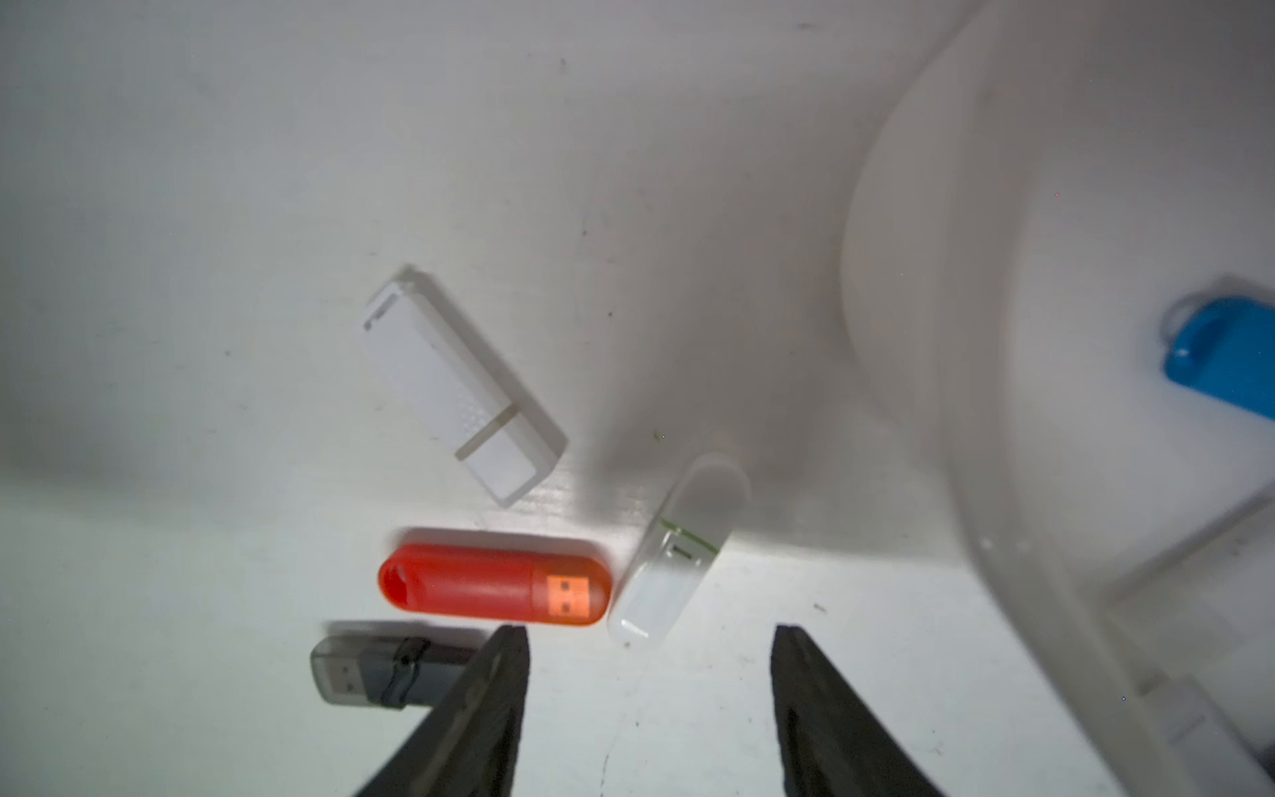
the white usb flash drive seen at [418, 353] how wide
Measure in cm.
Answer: 2.0 centimetres
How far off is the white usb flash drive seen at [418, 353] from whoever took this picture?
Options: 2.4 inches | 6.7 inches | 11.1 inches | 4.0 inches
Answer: 4.0 inches
